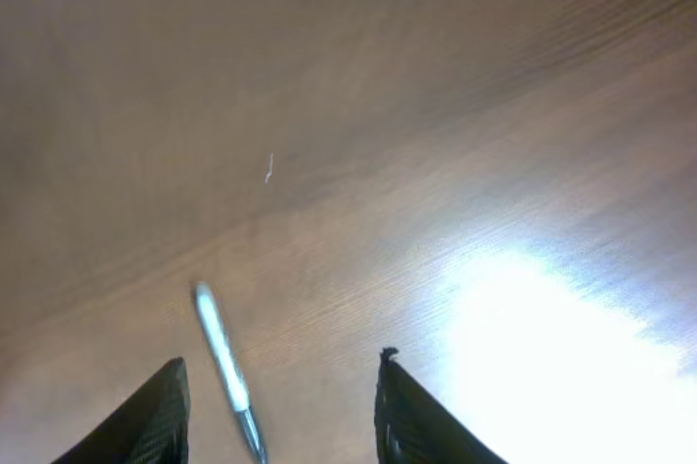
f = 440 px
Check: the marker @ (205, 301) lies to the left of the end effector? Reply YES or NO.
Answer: YES
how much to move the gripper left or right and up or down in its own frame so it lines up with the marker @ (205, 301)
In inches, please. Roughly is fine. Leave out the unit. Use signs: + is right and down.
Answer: (-2, 4)
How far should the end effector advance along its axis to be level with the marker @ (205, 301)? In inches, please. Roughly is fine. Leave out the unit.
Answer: 8
